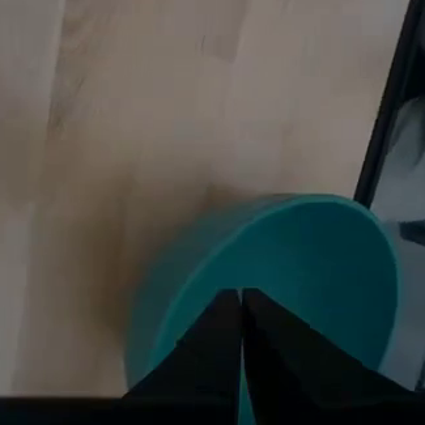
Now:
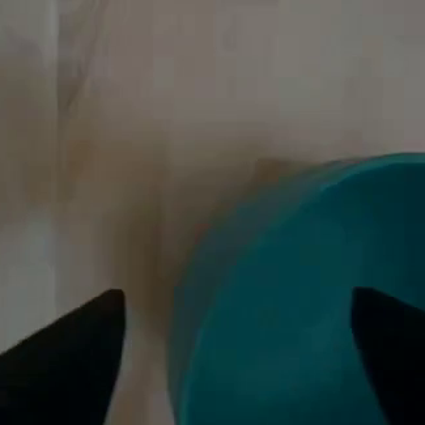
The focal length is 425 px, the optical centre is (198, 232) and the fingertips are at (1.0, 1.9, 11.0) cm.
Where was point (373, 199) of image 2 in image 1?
[297, 228]
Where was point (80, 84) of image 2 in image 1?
[69, 108]
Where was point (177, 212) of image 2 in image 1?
[136, 225]
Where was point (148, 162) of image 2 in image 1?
[117, 181]
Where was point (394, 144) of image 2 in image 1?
[314, 185]
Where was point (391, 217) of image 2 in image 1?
[310, 245]
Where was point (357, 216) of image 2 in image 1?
[283, 241]
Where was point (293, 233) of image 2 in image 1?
[231, 251]
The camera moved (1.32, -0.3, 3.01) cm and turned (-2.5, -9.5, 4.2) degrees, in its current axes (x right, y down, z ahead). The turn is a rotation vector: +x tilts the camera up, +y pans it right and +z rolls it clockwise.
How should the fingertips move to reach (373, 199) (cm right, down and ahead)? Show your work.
Match in image 1: (297, 228)
Lens distortion: small
With the camera's turn undone = (297, 228) rotated by (2.5, 9.5, -4.2) degrees = (374, 198)
Disparity in x = 374 - 373 = 1 px, too small to triangulate
Estimated depth ≈ 18.3 cm
Right of the camera = (x - centre x) × depth / focal length = (373 - 198) × 18.3 / 425 = 7.5 cm
Down from the camera = (y - centre y) × depth / focal length = (199 - 232) × 18.3 / 425 = -1.4 cm
Offset = (right, down, depth) - fingertips = (7.5, -1.4, 18.3) - (1.0, 1.9, 11.0) = (6.5, -3.3, 7.3) cm
Is that point where the fingertips would close? no
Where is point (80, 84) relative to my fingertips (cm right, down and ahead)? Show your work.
Match in image 1: (69, 108)
Lens distortion: small
With the camera's turn undone = (69, 108) rotated by (2.5, 9.5, -4.2) degrees = (133, 100)
Disparity in x = 133 - 80 = 53 px
Pixels from centre = 133 - 198 = -65 px
Depth = (focal length × move right - pixels from centre × move ahead) / disparity = (425 × 1.32 - (-65) × 3.01) / 53 = (561 - (-195.65)) / 53 = 756.65 / 53 = 14.3 cm
Right of the camera = (x - centre x) × depth / focal length = (80 - 198) × 14.3 / 425 = -4.0 cm
Down from the camera = (y - centre y) × depth / focal length = (84 - 232) × 14.3 / 425 = -5.0 cm
Offset = (right, down, depth) - fingertips = (-4.0, -5.0, 14.3) - (1.0, 1.9, 11.0) = (-5.0, -6.9, 3.3) cm
Is that point where the fingertips would close? no
